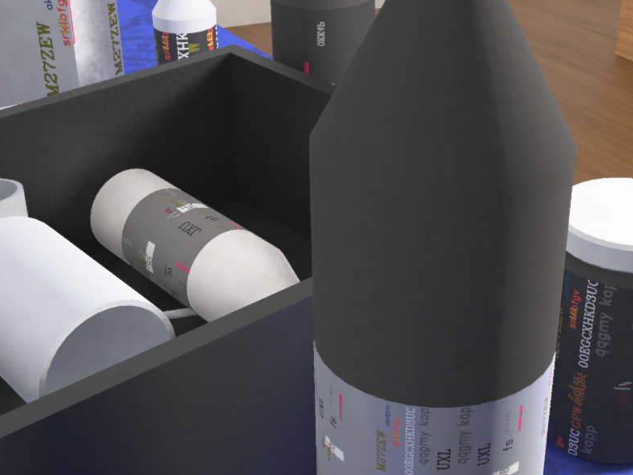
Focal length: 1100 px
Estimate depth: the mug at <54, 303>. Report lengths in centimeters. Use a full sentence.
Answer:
In this image, the depth of the mug at <54, 303> is roughly 50.8 cm.
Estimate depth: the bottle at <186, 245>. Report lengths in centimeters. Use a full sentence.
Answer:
In this image, the depth of the bottle at <186, 245> is roughly 66.0 cm.
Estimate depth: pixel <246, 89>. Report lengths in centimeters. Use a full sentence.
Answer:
In this image, the depth of pixel <246, 89> is roughly 77.7 cm.
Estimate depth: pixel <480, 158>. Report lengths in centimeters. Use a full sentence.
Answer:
In this image, the depth of pixel <480, 158> is roughly 32.7 cm.
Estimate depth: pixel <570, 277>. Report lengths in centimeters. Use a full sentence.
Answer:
In this image, the depth of pixel <570, 277> is roughly 52.6 cm.
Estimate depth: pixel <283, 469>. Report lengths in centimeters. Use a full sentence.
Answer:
In this image, the depth of pixel <283, 469> is roughly 52.6 cm.
